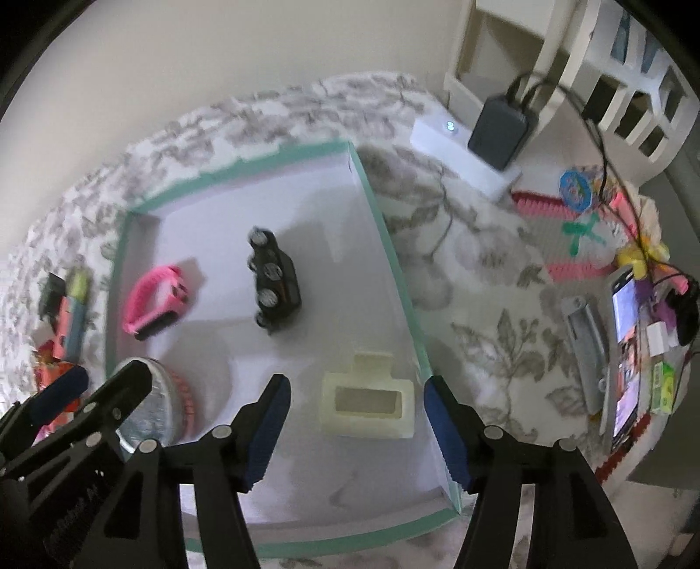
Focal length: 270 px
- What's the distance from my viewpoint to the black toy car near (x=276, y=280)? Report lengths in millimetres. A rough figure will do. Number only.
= 158
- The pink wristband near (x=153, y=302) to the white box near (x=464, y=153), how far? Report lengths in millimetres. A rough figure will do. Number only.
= 311
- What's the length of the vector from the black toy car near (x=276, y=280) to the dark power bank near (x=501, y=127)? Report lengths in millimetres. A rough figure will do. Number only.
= 213
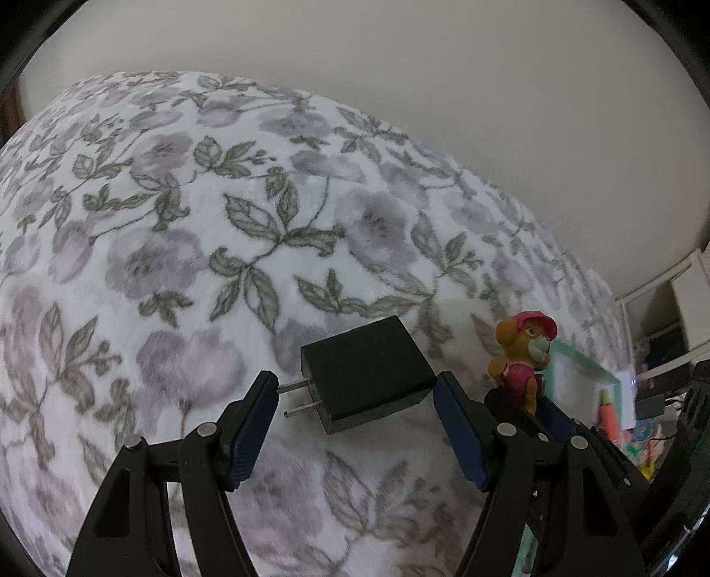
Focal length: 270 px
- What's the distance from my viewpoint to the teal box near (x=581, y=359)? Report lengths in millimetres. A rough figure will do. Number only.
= 219
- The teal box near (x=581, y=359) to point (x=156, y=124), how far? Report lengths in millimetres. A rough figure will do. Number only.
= 522
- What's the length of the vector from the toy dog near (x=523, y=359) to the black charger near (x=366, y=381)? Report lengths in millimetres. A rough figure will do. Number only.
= 106
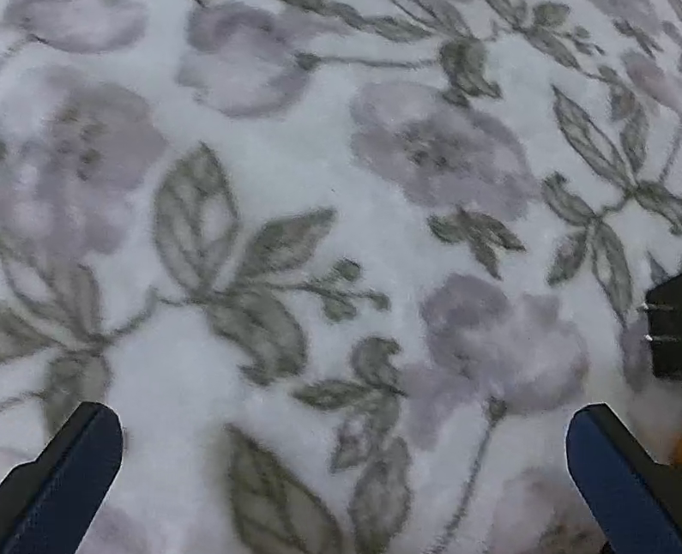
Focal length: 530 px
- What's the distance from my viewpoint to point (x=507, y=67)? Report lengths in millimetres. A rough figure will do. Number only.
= 216
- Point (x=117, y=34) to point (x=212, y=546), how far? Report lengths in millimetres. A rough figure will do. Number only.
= 183
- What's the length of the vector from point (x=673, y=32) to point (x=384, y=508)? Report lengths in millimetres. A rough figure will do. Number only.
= 335
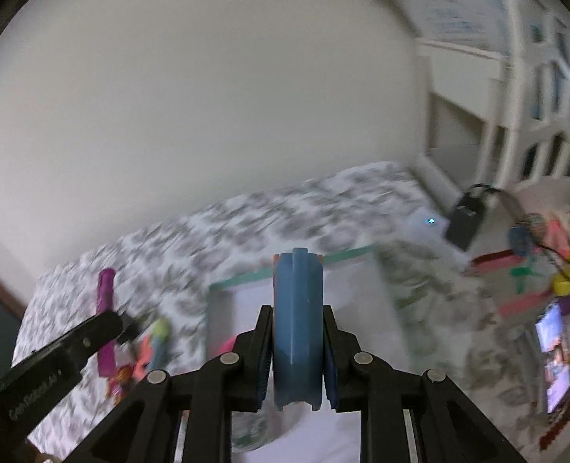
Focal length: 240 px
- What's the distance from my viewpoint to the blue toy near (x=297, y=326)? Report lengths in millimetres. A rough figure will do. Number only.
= 84
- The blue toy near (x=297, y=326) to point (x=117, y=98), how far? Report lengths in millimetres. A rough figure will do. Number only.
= 532
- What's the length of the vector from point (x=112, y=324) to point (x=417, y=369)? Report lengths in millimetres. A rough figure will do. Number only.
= 290
